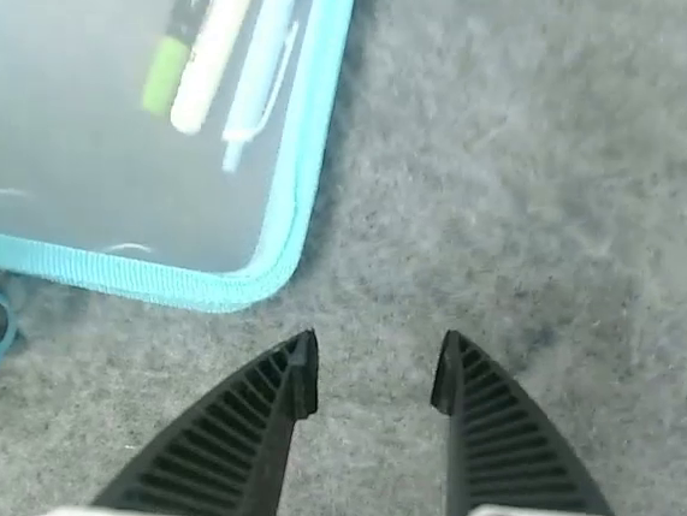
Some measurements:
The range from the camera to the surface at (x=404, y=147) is 8.1 in.
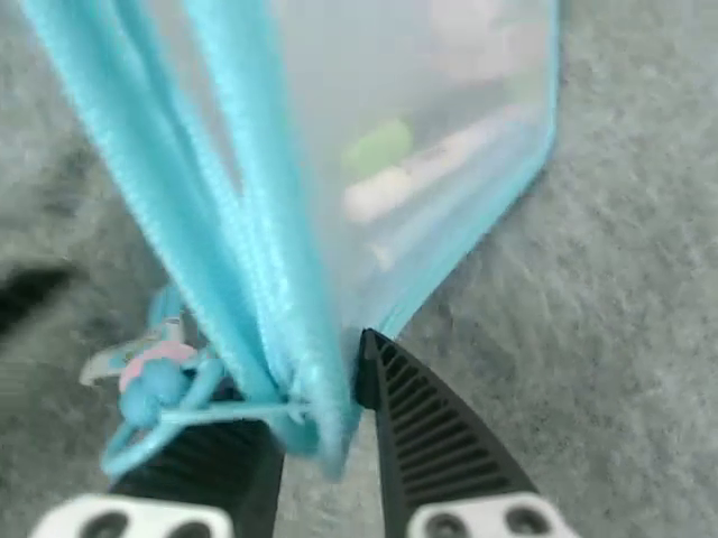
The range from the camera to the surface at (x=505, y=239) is 9.1 in.
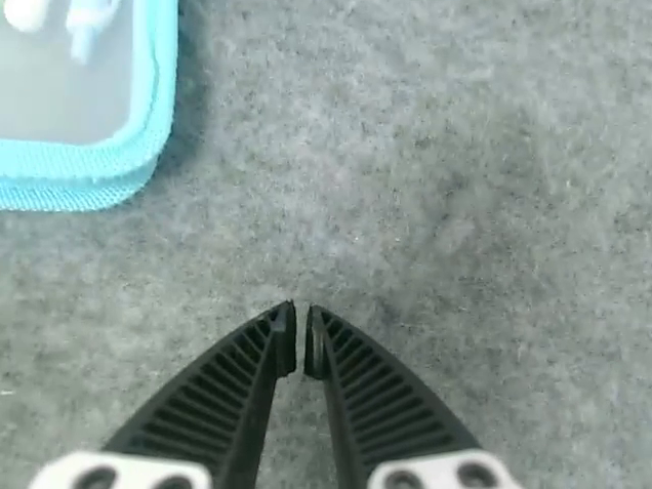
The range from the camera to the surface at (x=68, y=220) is 5.7 in.
